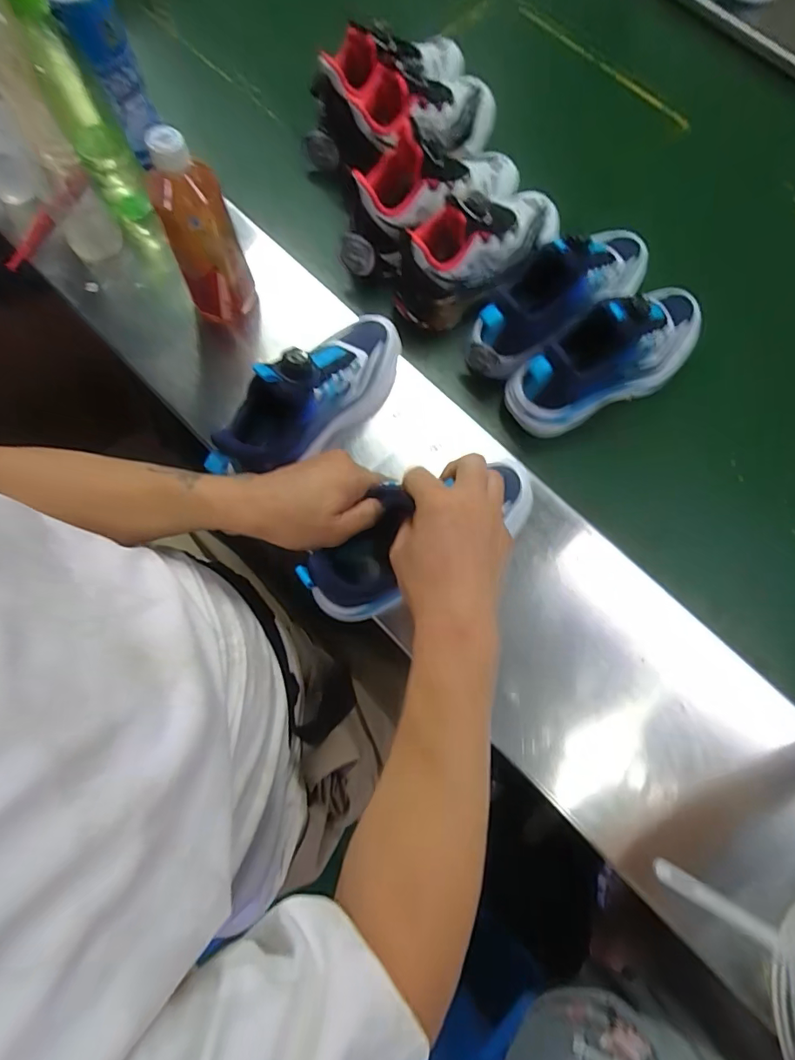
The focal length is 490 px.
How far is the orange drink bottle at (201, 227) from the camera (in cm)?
50.8
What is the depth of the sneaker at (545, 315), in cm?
58.3
